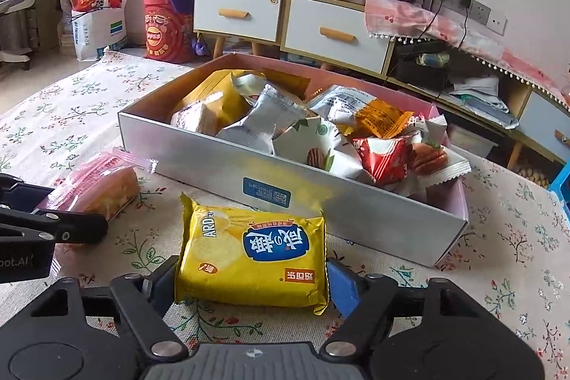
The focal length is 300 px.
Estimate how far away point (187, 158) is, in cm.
19.7
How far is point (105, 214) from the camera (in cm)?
17.4
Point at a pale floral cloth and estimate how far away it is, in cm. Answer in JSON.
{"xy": [59, 120], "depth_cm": 28.2}
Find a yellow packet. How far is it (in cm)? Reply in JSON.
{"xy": [239, 257], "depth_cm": 12.7}
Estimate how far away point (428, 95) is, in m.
0.852
